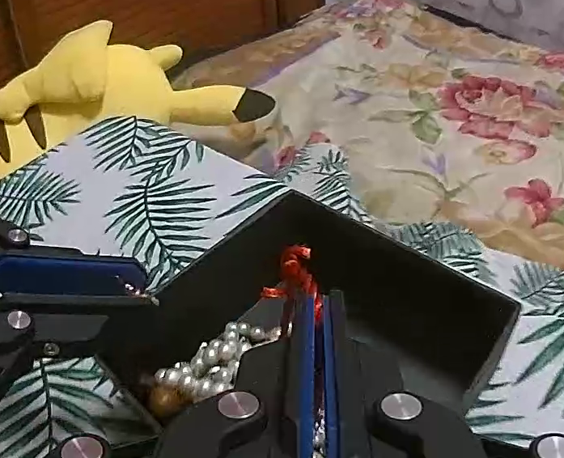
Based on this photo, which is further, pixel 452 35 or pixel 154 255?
pixel 452 35

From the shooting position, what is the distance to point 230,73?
971 millimetres

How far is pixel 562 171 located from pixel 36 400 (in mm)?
843

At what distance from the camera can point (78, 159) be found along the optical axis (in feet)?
1.316

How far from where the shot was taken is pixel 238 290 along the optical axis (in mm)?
250

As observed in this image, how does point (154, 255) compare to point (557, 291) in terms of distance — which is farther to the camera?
point (557, 291)

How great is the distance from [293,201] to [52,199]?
222 millimetres

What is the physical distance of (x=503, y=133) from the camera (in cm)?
87.4

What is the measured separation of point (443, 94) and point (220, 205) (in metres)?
0.813

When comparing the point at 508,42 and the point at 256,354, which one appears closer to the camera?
the point at 256,354

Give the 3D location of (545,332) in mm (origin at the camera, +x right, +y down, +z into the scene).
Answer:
(137, 57, 232)

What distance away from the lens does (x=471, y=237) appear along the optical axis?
64.2 cm

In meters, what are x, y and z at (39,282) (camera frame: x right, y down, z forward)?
(-0.082, 0.019, 0.154)

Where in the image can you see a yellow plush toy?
(93, 108)

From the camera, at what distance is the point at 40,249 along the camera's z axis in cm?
16.0

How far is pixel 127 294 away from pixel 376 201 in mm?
593

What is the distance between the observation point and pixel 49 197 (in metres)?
0.366

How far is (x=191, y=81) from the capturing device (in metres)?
0.948
